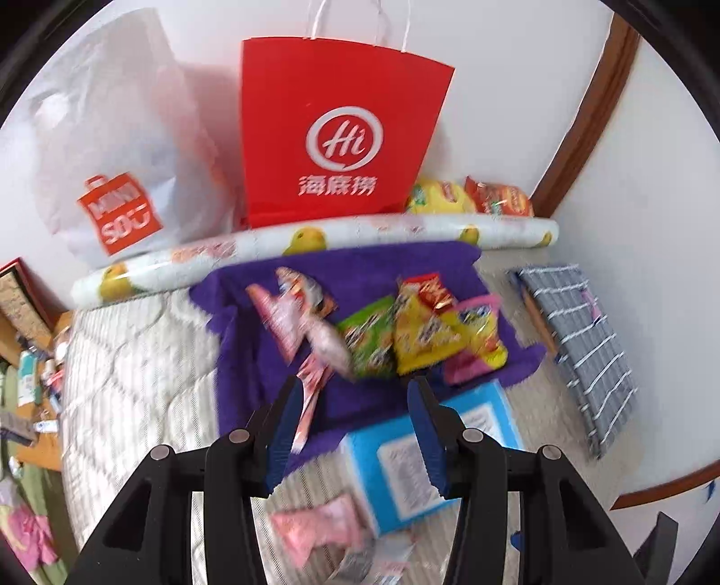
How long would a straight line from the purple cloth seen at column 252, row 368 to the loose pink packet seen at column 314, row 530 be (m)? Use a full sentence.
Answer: The Euclidean distance from the purple cloth seen at column 252, row 368 to the loose pink packet seen at column 314, row 530 measures 0.164 metres.
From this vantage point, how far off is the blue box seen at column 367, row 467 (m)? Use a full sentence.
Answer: As far as I can tell, the blue box seen at column 367, row 467 is 0.180 metres from the camera.
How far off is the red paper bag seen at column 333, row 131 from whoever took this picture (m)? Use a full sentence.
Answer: The distance between the lens and the red paper bag seen at column 333, row 131 is 0.249 metres.
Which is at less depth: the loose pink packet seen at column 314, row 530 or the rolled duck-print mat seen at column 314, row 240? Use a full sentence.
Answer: From the camera's viewpoint, the closer of the loose pink packet seen at column 314, row 530 and the rolled duck-print mat seen at column 314, row 240 is the loose pink packet.
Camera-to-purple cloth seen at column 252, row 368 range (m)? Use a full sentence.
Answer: Looking through the camera, the purple cloth seen at column 252, row 368 is about 0.255 metres away.
